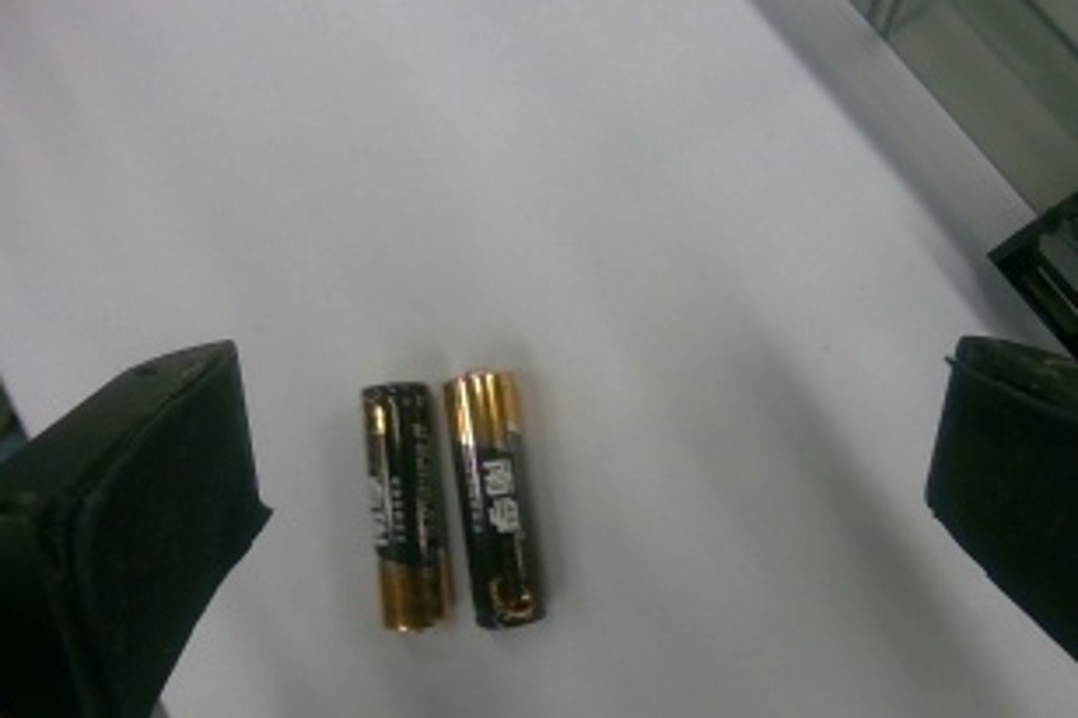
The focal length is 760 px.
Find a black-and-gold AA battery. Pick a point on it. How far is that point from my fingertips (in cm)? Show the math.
Where the fingertips would meet: at (594, 432), depth ≈ 11.2 cm
Black-and-gold AA battery: at (481, 397), depth ≈ 14.9 cm
Forward = object depth - fingertip depth = 14.9 - 11.2 = 3.7 cm
Right of the fingertips ≈ -1.9 cm
Down from the fingertips ≈ -0.5 cm
Distance = sqrt(forward^2 + right^2 + down^2) = sqrt(3.7^2 + (-1.9)^2 + (-0.5)^2) = 4.2 cm
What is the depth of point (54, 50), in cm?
19.1
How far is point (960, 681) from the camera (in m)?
0.135
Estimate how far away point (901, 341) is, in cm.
14.0
